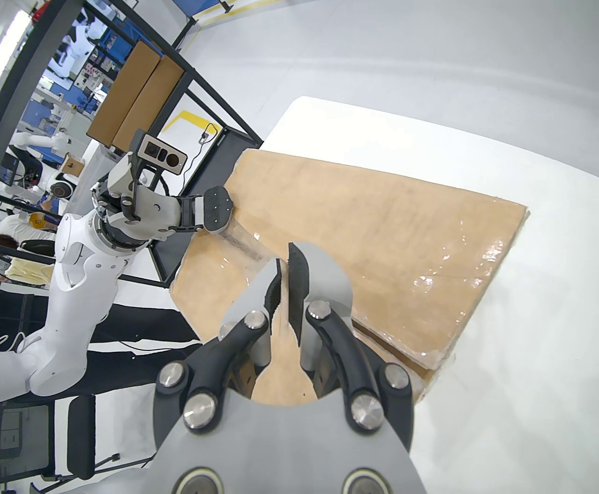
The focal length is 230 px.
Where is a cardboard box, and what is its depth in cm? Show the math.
Location: (142, 61)
Edge pixels: (112, 87), (135, 100)
Size in the image = √((135 − 112)² + (100 − 87)²) = 26 px
True size ≈ 6.9 cm
Distance = focal length × true size / size in the image = 230 × 6.9 / 26 = 61.0 cm
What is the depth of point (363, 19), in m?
1.422
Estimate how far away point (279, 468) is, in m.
0.050
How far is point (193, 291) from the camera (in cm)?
29.7
